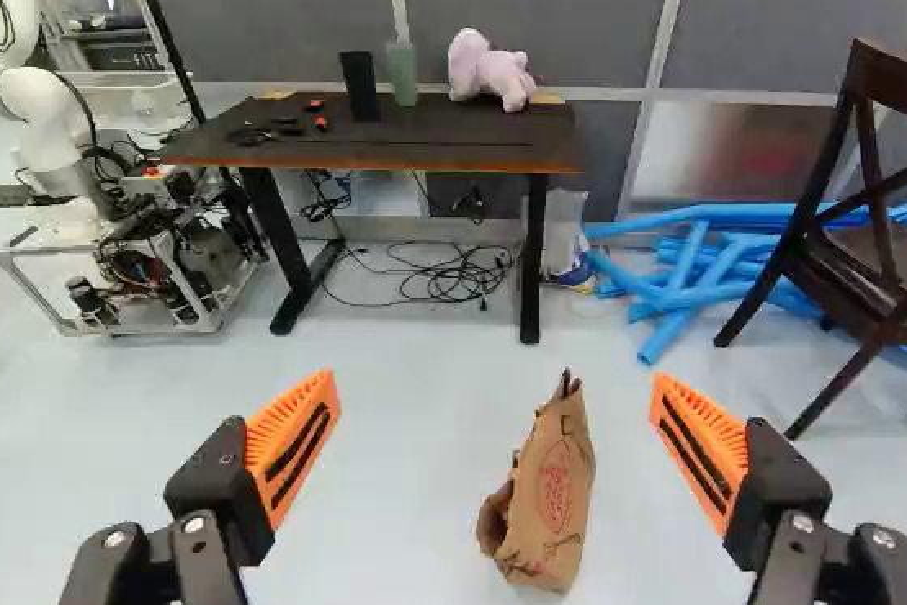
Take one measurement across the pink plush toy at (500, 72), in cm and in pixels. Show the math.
Physical size ≈ 28.1 cm
Endpoints: (448, 61), (532, 79)
Size in the image = √((532 - 448)² + (79 - 61)²) = 86 px
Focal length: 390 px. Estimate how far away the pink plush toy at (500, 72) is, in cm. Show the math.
Distance from the camera = focal length · physical size / size in the image = 390 · 28.1 / 86 = 127.4 cm
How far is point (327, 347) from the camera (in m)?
1.36
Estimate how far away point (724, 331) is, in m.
1.33
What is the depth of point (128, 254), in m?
1.22
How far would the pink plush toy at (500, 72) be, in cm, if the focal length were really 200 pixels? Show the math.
Distance from the camera = focal length · physical size / size in the image = 200 · 28.1 / 86 = 65.3 cm
